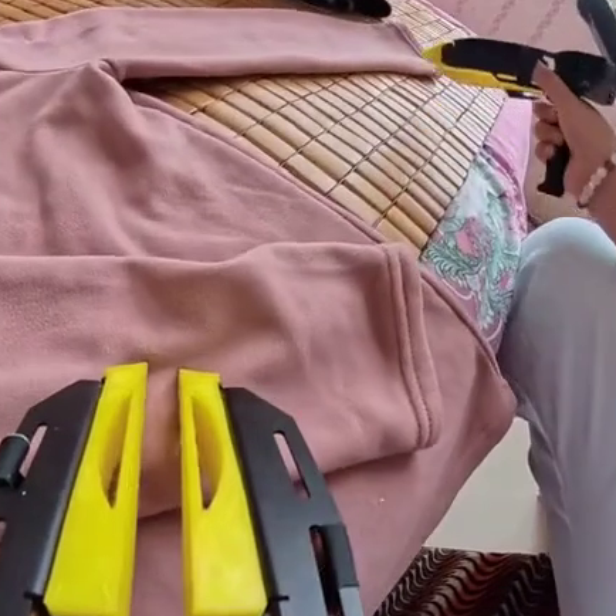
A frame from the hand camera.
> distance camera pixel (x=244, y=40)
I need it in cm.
38
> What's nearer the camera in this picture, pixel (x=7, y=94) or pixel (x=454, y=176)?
pixel (x=7, y=94)
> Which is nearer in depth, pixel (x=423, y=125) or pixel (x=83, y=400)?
pixel (x=83, y=400)
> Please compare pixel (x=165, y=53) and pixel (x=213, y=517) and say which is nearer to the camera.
pixel (x=213, y=517)
